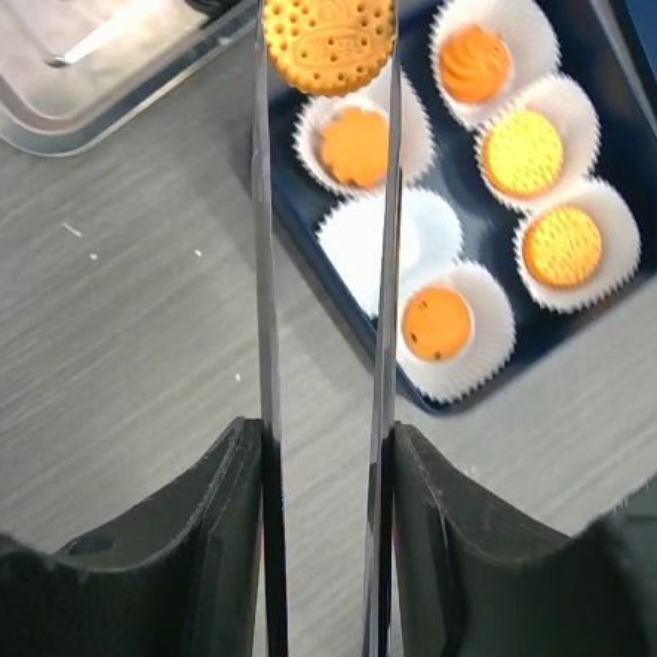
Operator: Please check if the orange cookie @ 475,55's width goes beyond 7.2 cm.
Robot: nope
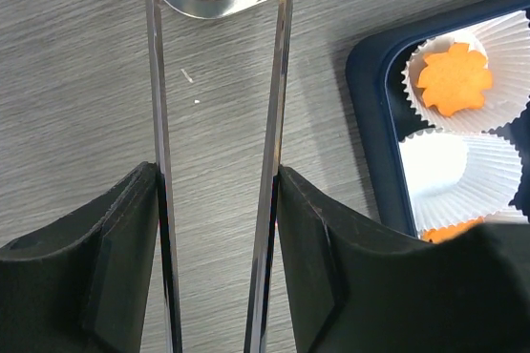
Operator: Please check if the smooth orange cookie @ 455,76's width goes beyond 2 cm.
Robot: yep
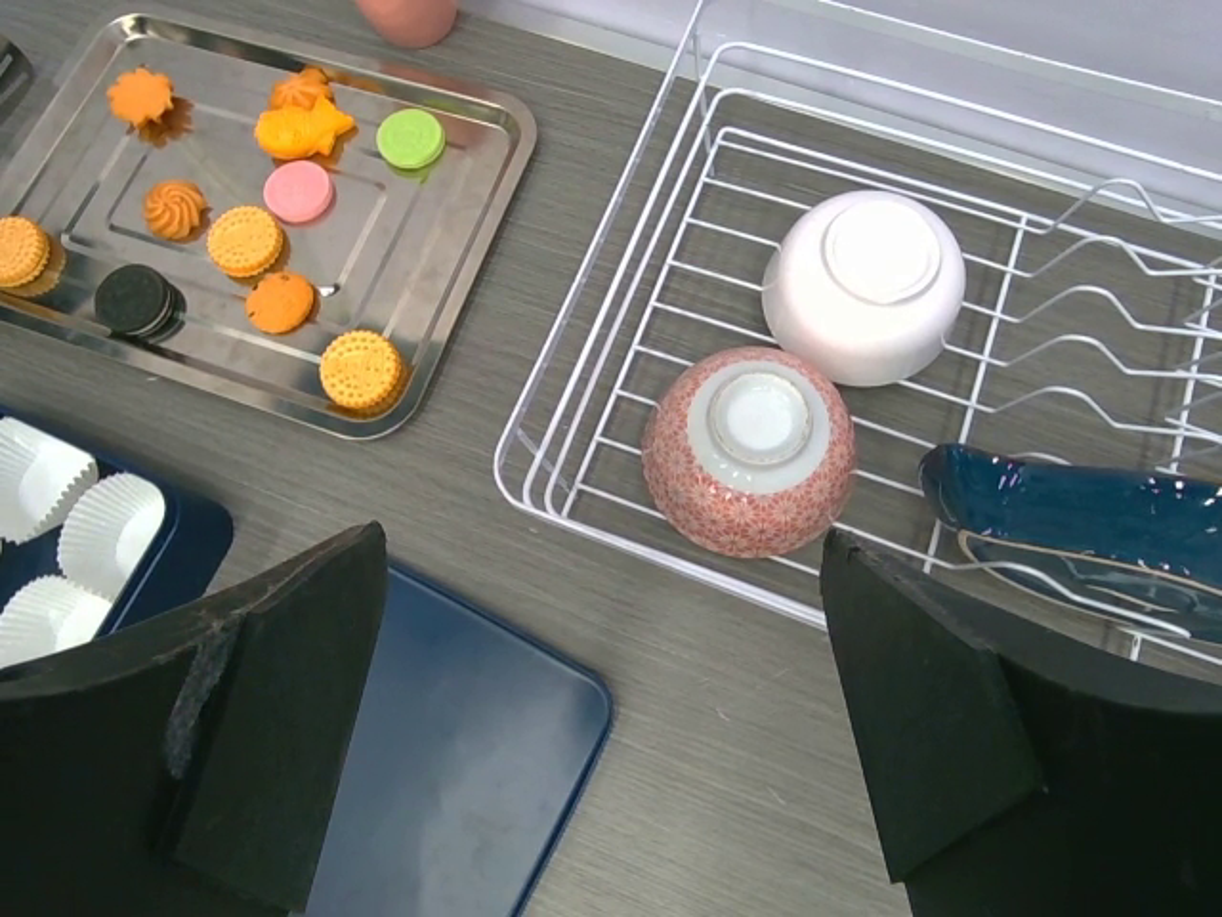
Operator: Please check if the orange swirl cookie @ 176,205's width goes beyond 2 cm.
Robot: yep
